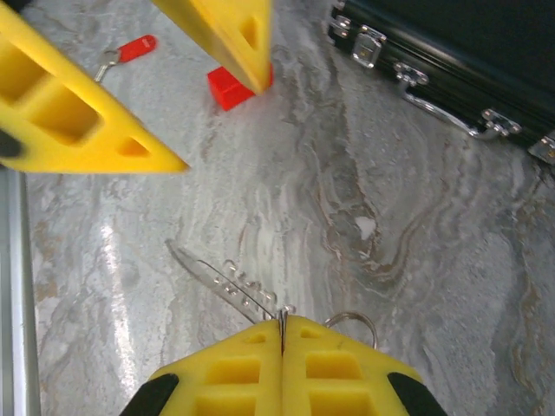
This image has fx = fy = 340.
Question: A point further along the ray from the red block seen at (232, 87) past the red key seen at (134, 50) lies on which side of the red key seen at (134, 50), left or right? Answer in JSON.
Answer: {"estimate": "left"}

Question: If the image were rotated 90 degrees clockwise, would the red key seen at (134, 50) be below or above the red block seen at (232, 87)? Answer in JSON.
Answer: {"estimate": "above"}

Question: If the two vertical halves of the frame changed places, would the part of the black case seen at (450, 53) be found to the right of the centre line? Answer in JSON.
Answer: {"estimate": "no"}

